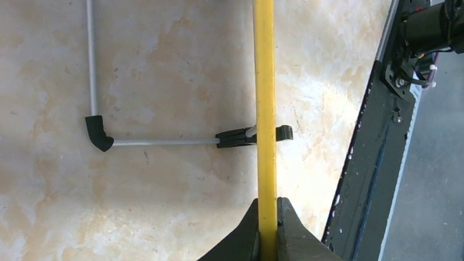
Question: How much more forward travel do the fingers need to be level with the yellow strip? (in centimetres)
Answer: 1.1 cm in the pointing direction.

